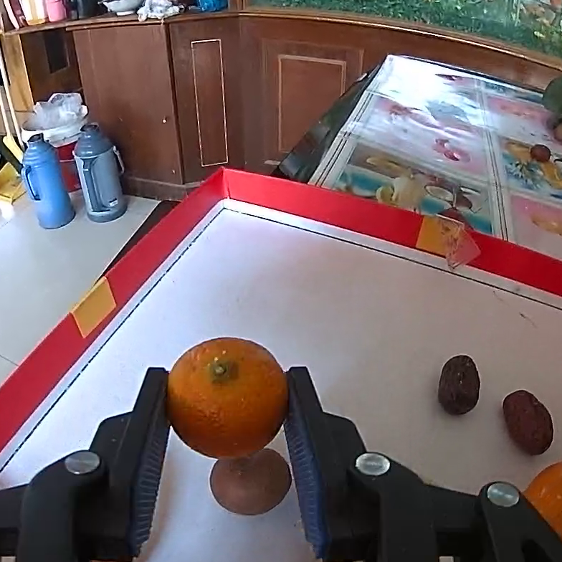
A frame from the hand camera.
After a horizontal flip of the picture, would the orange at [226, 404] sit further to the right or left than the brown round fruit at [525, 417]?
right
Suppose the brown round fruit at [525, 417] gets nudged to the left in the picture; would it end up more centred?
yes
